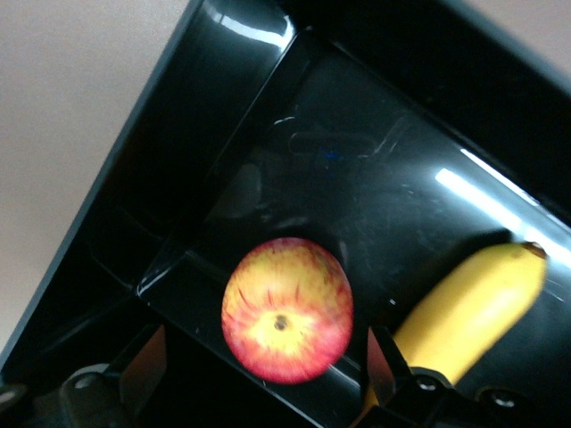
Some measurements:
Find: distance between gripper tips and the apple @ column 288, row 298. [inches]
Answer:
1 in
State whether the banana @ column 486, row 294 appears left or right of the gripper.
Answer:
right
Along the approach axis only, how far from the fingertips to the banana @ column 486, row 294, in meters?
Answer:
0.02 m
